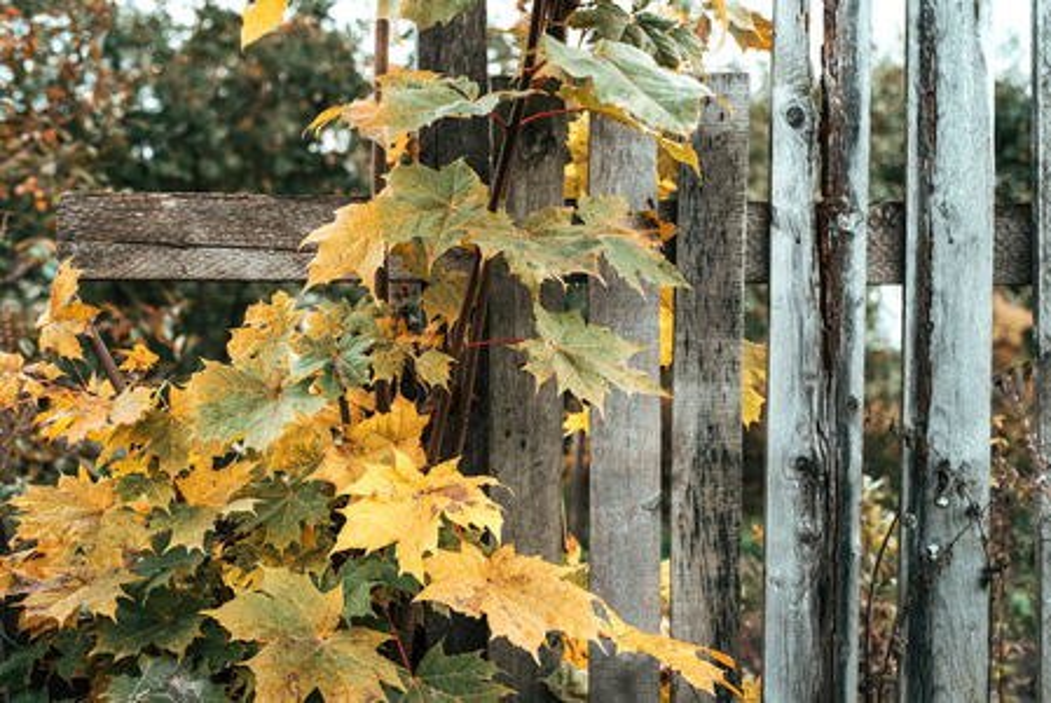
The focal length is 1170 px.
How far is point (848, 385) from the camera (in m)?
1.571
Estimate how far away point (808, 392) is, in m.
1.566
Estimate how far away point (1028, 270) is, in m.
1.618
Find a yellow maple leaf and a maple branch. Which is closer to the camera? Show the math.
Yellow maple leaf: pixel (511, 596), depth ≈ 125.7 cm
Maple branch: pixel (378, 188), depth ≈ 144.5 cm
Compare the depths: 125.7 < 144.5
Closer to the camera: yellow maple leaf
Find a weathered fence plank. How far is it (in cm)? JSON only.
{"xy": [296, 221], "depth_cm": 152.7}
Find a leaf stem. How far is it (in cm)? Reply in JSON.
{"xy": [106, 362], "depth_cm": 140.9}
